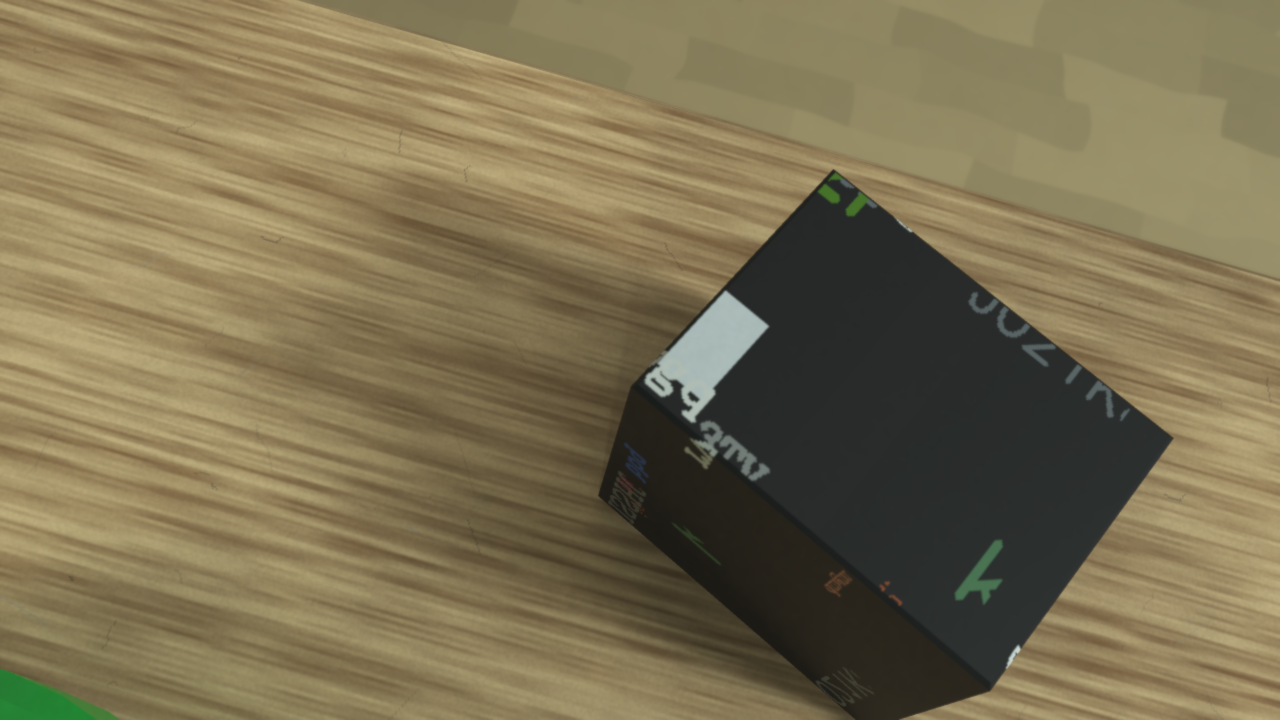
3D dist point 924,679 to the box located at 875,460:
0.037 m
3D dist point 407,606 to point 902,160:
0.933 m
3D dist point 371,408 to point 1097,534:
0.142 m
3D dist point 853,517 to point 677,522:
0.049 m
